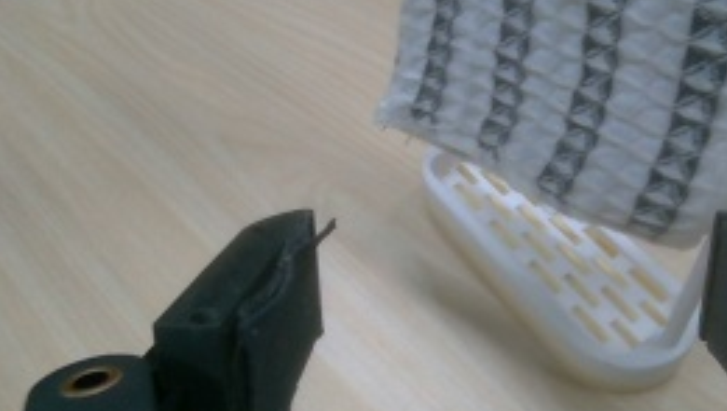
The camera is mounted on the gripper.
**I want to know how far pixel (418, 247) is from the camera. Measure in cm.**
31.5cm

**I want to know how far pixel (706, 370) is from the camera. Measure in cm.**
24.9cm

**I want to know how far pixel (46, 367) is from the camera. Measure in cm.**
29.9cm

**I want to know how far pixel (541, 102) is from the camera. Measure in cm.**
20.5cm

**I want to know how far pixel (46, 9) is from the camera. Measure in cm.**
51.7cm

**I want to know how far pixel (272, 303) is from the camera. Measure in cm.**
7.8cm

